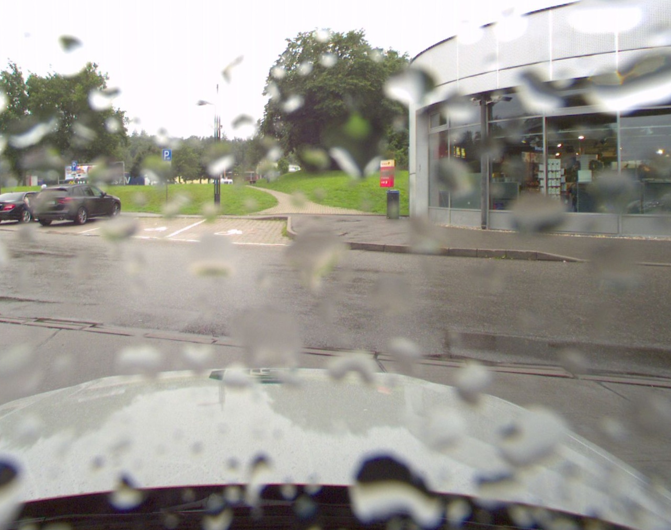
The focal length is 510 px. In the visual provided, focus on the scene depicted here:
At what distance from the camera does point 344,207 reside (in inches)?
888

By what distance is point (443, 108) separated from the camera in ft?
52.5

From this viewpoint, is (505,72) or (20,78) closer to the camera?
(505,72)

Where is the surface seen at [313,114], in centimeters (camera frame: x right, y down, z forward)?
(-199, -1316, 4409)

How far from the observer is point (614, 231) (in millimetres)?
13026

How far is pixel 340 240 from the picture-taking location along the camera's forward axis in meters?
11.7

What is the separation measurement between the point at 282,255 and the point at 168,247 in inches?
131

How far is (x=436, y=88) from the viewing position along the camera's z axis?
50.8 ft

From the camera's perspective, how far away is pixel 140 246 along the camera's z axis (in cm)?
1198

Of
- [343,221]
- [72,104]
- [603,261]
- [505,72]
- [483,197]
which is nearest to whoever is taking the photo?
[603,261]

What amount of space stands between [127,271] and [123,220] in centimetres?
1348

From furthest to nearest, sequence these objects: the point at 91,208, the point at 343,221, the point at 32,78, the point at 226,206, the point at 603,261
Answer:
the point at 32,78 → the point at 226,206 → the point at 91,208 → the point at 343,221 → the point at 603,261

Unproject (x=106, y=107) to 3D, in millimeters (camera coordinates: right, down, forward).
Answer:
(-23095, -15413, 46572)

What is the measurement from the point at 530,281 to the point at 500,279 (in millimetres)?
396

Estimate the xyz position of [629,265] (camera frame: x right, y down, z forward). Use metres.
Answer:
(4.90, -0.09, 9.86)

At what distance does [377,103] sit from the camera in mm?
43658

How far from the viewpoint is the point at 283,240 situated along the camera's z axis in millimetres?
13325

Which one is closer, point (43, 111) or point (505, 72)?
point (505, 72)

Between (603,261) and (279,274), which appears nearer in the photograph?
(279,274)

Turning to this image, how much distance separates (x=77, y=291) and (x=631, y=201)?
489 inches

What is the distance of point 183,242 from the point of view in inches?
512

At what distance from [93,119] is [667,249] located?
161 feet

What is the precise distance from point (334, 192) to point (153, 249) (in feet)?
59.3
